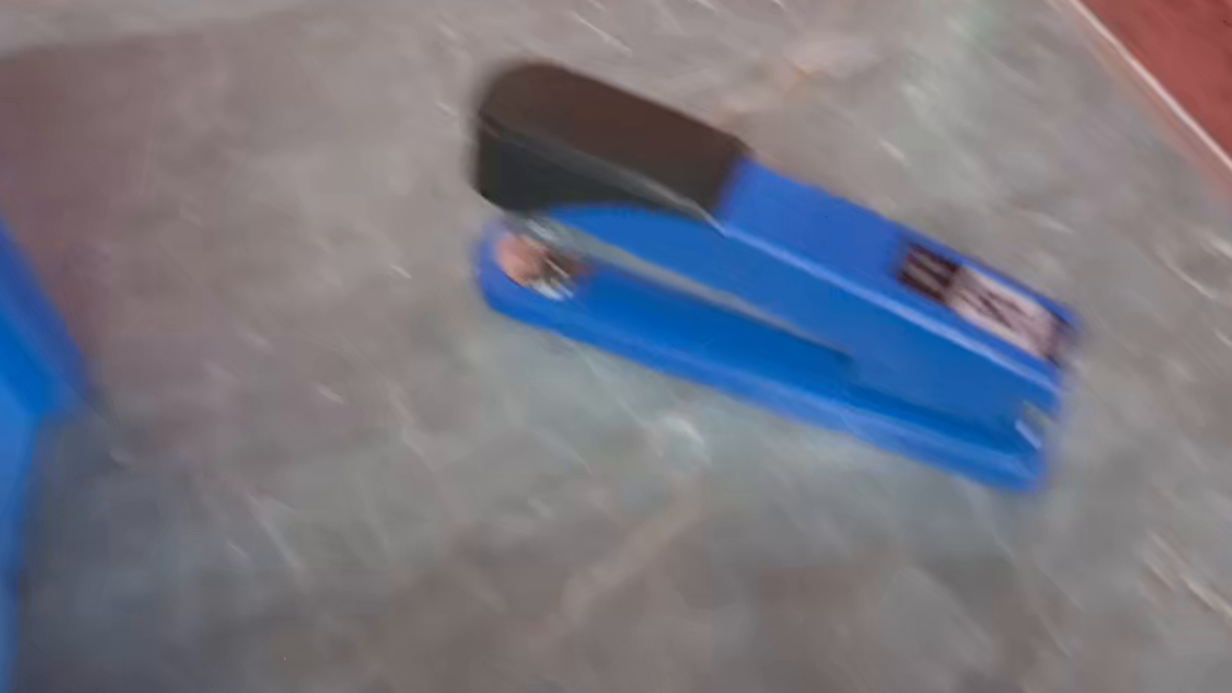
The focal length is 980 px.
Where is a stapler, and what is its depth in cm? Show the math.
Position in the image: (660, 247)
Endpoints: (474, 169), (1066, 385)
Size in pixels = √((1066 − 474)² + (385 − 169)²) = 630 px
Physical size ≈ 13.8 cm
Distance from the camera = focal length × physical size ÷ size in pixels = 980 × 13.8 ÷ 630 = 21.5 cm
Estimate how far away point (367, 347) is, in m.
0.252
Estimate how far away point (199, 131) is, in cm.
30.8
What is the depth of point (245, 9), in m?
0.349
